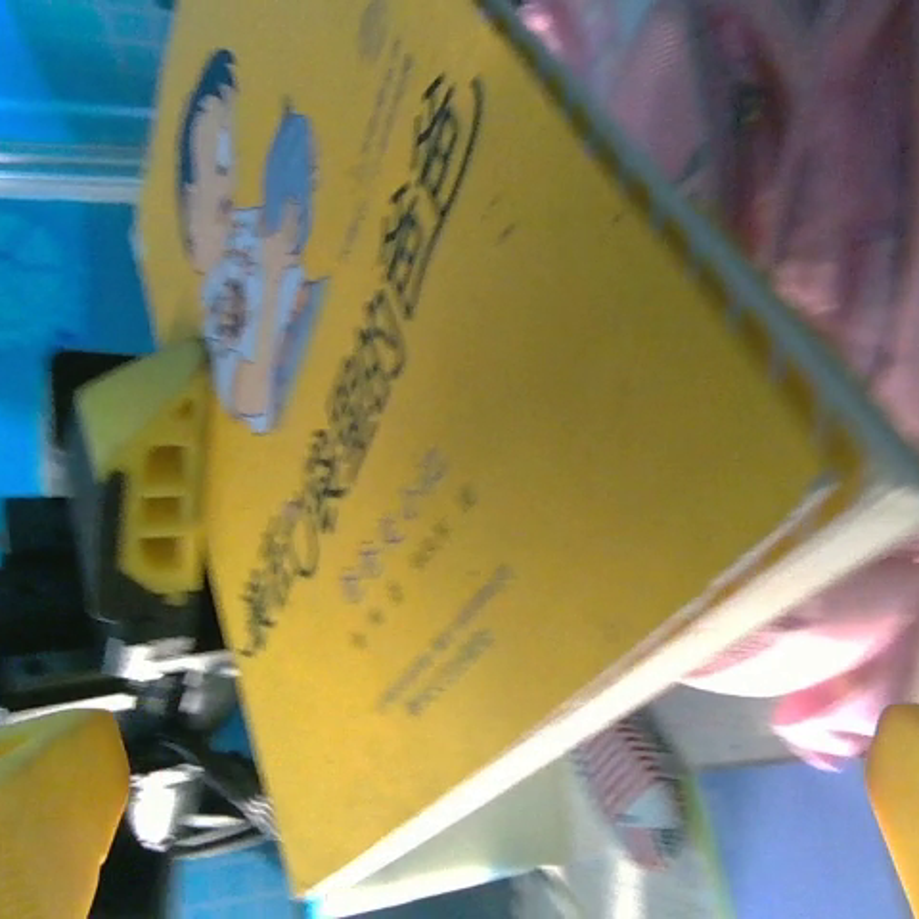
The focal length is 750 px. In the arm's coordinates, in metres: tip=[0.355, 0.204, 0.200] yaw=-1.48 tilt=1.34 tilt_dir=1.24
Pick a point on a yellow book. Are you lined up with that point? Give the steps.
Yellow book: pixel (533, 450)
Where the gripper would land if lowered vertically: (528, 741)
Error right in the image ≈ -0.001 m
Error up in the image ≈ 0.037 m
Image right, in the arm's axes = (cos(yaw), sin(yaw)) = (cos(-1.48), sin(-1.48)) = (0.091, -0.996)
Image up, in the arm's axes = (-sin(yaw), cos(yaw)) = (0.996, 0.091)
Move = error right × image right + error up × image up = -0.001 × (0.091, -0.996) + 0.037 × (0.996, 0.091) = (0.037, 0.004) m
Goal = tip + move = (0.355, 0.204) + (0.037, 0.004) = (0.392, 0.208) m
Length of the move = √(0.037² + 0.004²) = 0.037 m
Lined up (within 0.02 m)? 0.037 ≥ 0.02, so no
